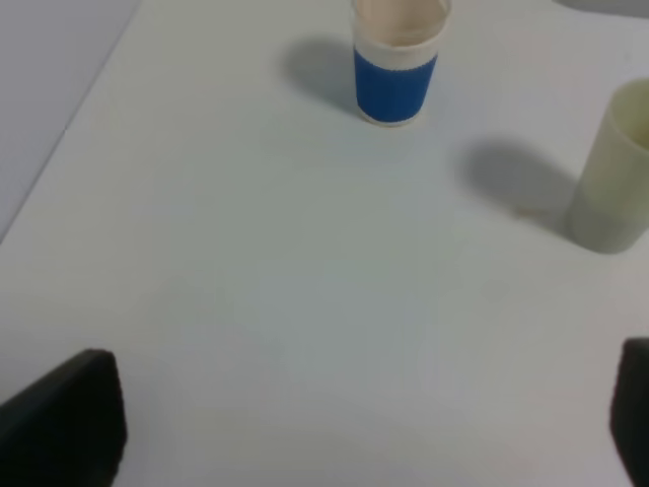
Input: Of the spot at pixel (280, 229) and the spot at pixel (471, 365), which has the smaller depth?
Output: The spot at pixel (471, 365) sits closer.
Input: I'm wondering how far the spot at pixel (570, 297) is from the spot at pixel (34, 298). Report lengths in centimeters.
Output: I get 35.2 cm.
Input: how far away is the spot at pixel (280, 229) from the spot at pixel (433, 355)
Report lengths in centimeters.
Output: Approximately 14.1 cm.
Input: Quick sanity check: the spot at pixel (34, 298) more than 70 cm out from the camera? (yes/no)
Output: No
